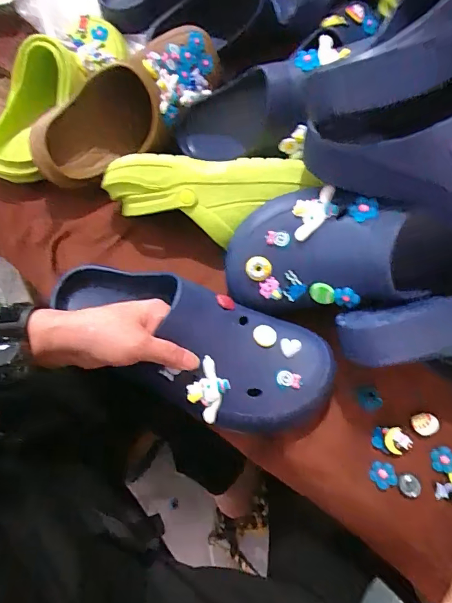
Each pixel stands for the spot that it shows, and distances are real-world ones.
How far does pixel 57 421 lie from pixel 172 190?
1.012 ft

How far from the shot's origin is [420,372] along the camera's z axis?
44.3 cm

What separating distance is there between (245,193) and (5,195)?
1.072 feet

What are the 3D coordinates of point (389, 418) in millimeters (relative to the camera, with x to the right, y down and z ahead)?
(172, 122, 433)

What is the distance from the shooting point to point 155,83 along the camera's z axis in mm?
493

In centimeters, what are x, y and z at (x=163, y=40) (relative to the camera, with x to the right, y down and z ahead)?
(-8.1, -33.6, 53.1)

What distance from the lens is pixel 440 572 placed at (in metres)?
0.38

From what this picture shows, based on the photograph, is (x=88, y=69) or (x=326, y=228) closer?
(x=326, y=228)

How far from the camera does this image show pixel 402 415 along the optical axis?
1.423ft

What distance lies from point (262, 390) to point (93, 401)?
0.774 ft

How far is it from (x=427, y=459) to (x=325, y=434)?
0.336ft

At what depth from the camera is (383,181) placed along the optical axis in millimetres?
358

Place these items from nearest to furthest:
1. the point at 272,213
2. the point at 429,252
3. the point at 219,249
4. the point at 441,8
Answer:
the point at 441,8 → the point at 429,252 → the point at 272,213 → the point at 219,249

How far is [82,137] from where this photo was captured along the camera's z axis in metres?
0.54

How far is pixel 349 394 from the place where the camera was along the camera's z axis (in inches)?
17.39

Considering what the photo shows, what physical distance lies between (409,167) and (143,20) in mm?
507

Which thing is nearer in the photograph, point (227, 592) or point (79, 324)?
point (79, 324)

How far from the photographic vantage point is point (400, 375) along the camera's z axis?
17.43 inches

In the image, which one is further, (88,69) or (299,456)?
(88,69)

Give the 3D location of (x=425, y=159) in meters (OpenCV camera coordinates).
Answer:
(0.159, -0.113, 0.328)

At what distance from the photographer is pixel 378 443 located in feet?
1.40

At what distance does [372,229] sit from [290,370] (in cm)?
15.1

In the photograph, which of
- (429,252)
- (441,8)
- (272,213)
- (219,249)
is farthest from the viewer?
(219,249)
